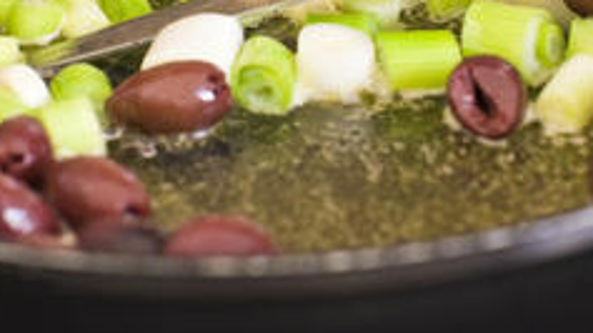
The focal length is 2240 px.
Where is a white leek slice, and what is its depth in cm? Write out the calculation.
Pixel: (198, 41)
Edge pixels: (146, 53), (241, 33)
Apparent size = √((241 − 146)² + (53 − 33)²) = 97 px
Actual size ≈ 2.0 cm
Distance = focal length × actual size ÷ apparent size = 2240 × 2.0 ÷ 97 = 46.2 cm
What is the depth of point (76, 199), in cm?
41.8
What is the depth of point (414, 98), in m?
0.474
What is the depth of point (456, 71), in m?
0.460
